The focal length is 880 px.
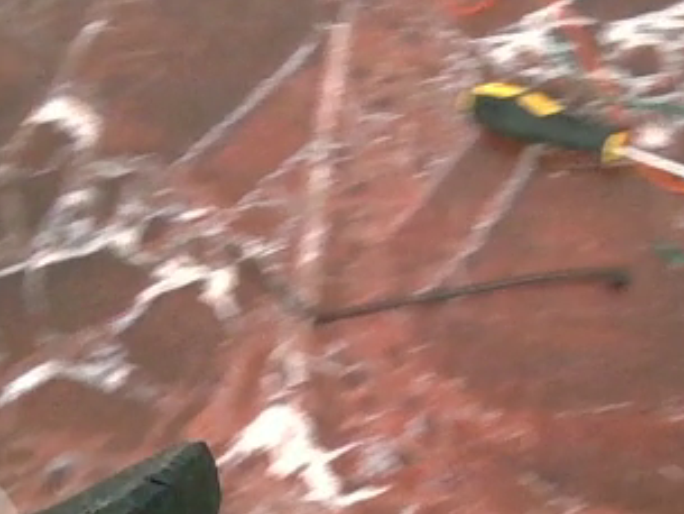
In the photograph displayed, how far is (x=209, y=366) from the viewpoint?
48.2 cm

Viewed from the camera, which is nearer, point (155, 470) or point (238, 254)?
point (155, 470)

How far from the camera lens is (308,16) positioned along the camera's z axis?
22.04 inches

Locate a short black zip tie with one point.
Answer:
(472,290)

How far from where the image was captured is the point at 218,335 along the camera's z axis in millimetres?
488

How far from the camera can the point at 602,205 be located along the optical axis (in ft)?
1.365

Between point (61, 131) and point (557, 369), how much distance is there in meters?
0.381

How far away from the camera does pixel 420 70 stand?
1.649ft

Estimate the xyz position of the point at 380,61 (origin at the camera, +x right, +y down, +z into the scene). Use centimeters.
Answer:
(2.3, -11.0, 51.9)

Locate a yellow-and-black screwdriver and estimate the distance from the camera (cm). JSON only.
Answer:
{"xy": [541, 122], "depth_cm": 42.9}

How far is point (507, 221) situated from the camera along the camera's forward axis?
0.436m

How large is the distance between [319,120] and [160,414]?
7.32 inches

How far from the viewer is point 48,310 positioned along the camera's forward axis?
0.553 meters

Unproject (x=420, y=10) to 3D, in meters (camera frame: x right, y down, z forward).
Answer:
(0.046, -0.141, 0.522)

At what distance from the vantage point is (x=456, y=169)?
1.520 feet

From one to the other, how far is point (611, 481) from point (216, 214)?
27.6 centimetres

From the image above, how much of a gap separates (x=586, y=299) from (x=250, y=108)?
247 mm

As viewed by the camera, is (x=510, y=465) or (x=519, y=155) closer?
(x=510, y=465)

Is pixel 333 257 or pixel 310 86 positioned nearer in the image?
pixel 333 257
